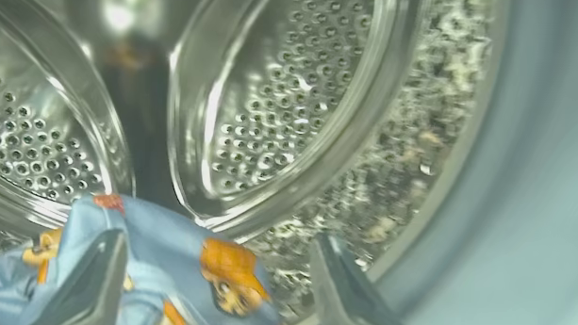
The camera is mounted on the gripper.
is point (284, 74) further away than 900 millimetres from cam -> no
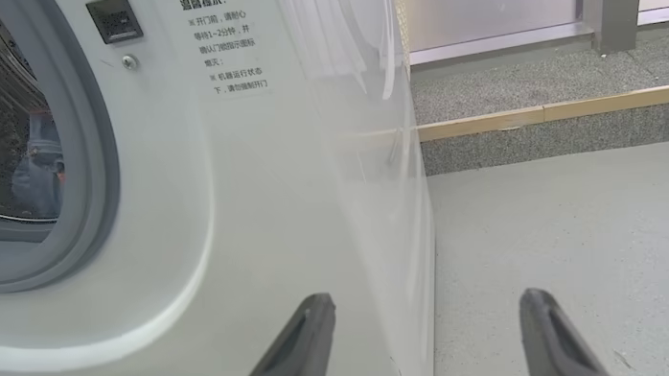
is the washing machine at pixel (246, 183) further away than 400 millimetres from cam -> no
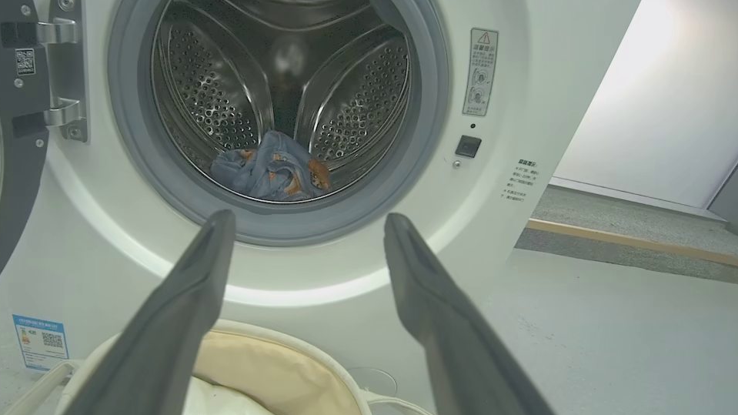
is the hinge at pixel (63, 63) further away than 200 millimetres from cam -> yes
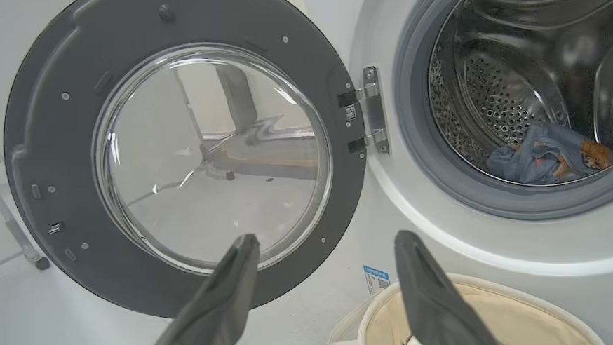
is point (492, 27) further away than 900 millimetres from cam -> no
